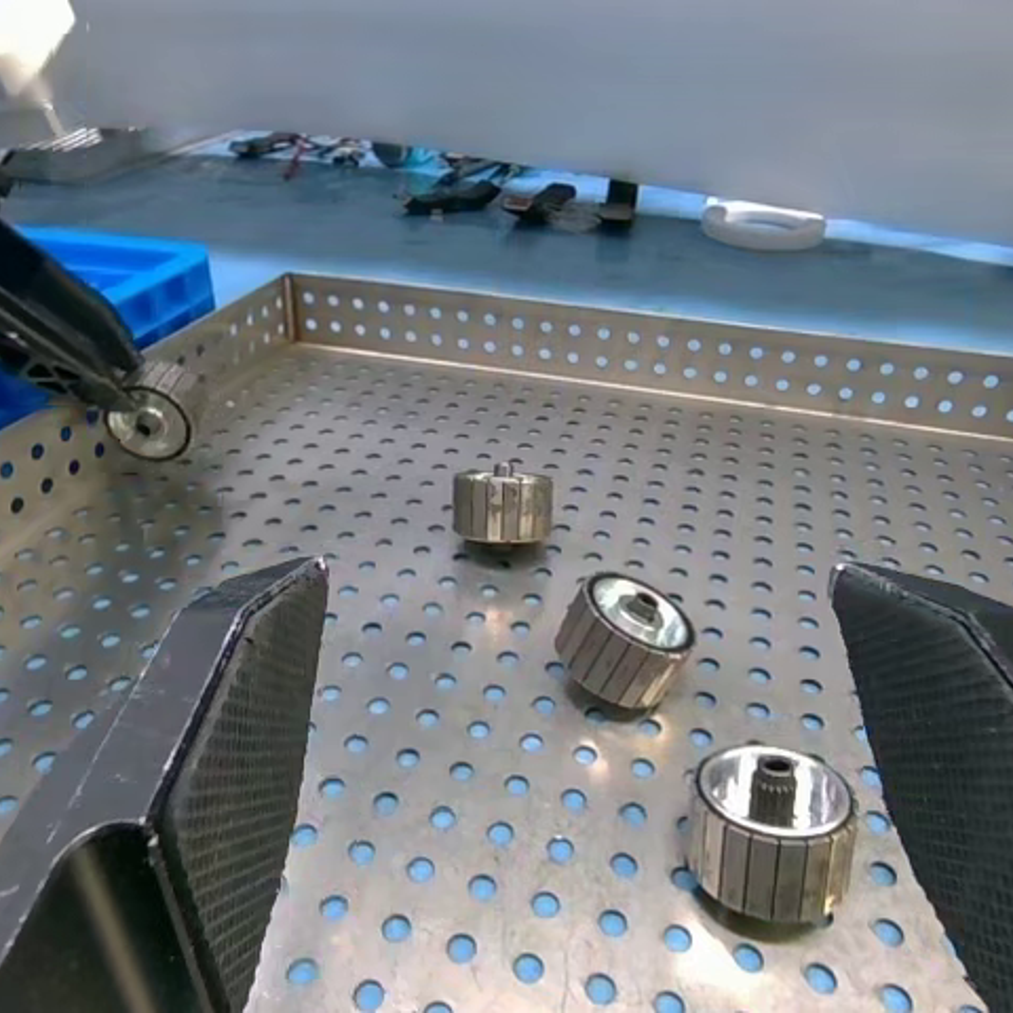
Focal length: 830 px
Q: the metal roller at (775, 811), width
[meters]
A: around 0.034 m
Q: Please report the distance between the lens and the metal roller at (775, 811). [meters]
A: around 0.179 m
